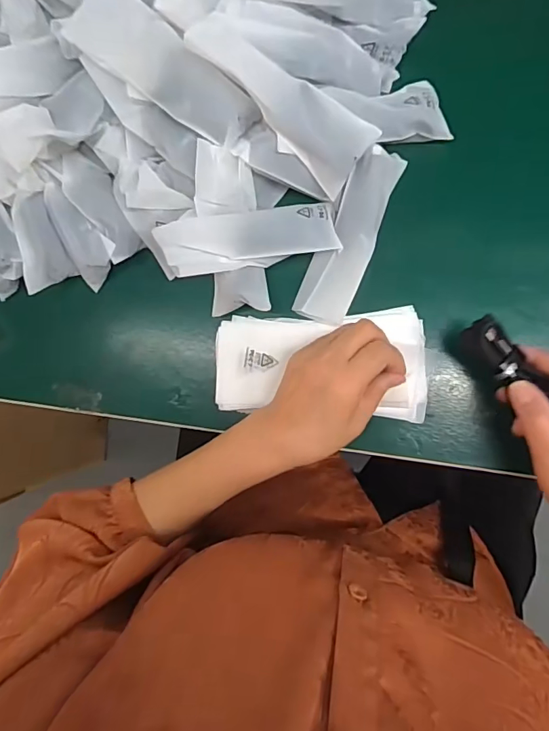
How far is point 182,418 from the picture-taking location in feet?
1.456

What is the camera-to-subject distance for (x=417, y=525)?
425 mm

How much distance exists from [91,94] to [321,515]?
40.7 cm

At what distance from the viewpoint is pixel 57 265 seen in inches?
17.43

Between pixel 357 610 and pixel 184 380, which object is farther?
pixel 184 380

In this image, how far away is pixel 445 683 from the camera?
0.237 meters

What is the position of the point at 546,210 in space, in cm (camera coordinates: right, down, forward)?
(22.3, -12.7, 38.4)

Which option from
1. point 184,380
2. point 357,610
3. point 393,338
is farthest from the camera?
point 184,380

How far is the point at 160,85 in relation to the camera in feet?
1.167

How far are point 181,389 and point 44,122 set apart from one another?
0.820 ft

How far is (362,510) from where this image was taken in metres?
0.422

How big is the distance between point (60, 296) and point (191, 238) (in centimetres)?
16.7

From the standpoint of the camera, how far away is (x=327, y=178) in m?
0.377

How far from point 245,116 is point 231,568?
0.331 metres

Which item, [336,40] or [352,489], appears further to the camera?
[352,489]

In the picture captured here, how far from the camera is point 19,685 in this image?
0.777 feet

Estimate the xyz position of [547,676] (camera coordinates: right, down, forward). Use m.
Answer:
(0.155, 0.177, 0.265)

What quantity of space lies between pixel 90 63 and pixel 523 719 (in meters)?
0.516

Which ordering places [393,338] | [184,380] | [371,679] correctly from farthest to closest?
[184,380], [393,338], [371,679]

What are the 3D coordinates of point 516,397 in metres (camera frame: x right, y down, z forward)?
(0.162, 0.022, 0.314)

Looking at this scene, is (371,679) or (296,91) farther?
(296,91)

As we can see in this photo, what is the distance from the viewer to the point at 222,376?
41.0 cm

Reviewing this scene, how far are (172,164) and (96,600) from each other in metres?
0.334
